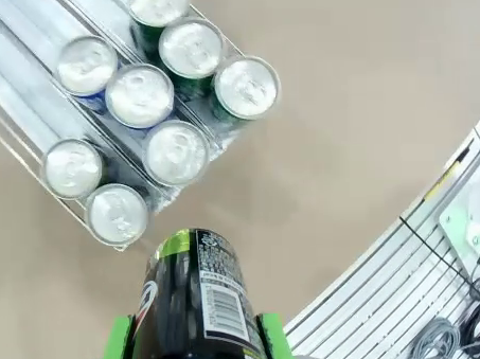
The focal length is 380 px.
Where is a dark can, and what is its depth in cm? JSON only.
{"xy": [198, 344], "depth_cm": 10.7}
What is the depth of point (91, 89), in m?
0.284
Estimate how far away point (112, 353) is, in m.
0.119
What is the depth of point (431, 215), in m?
0.601
